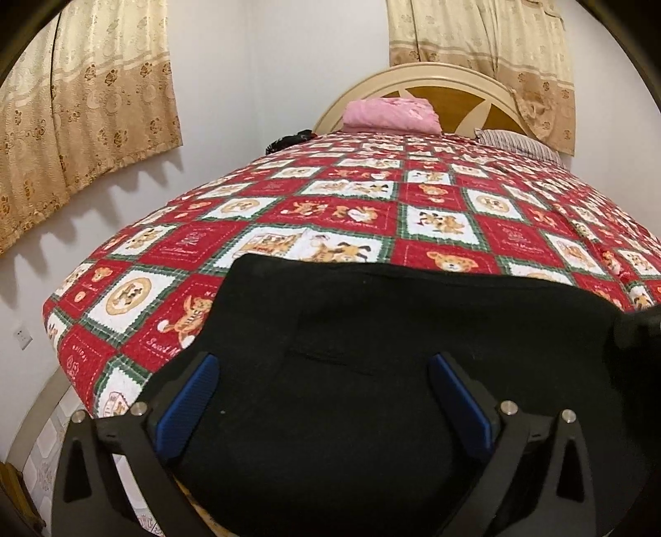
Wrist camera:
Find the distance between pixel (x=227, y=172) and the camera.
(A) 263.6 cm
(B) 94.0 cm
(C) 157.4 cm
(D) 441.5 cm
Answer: (C) 157.4 cm
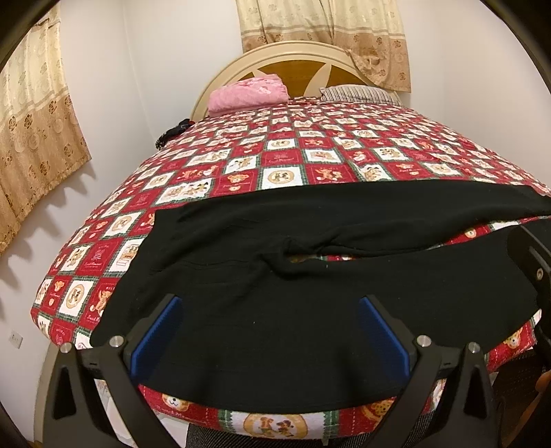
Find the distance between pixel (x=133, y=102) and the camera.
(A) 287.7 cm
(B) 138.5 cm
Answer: (B) 138.5 cm
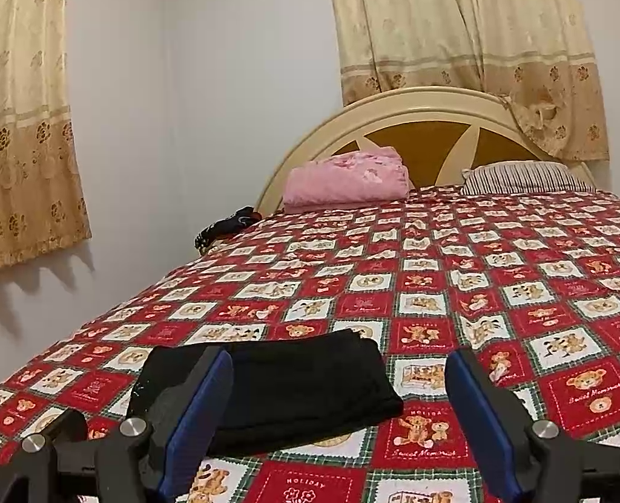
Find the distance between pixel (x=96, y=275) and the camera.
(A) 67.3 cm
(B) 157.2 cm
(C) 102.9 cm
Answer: (B) 157.2 cm
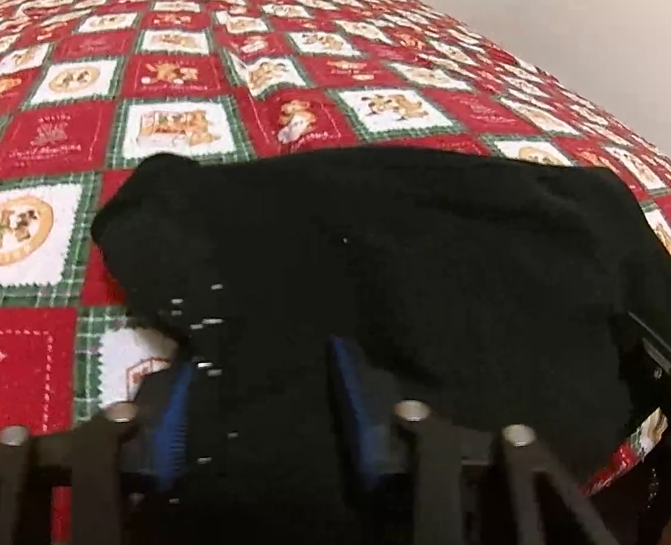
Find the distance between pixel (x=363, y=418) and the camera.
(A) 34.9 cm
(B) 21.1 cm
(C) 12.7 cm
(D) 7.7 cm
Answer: (D) 7.7 cm
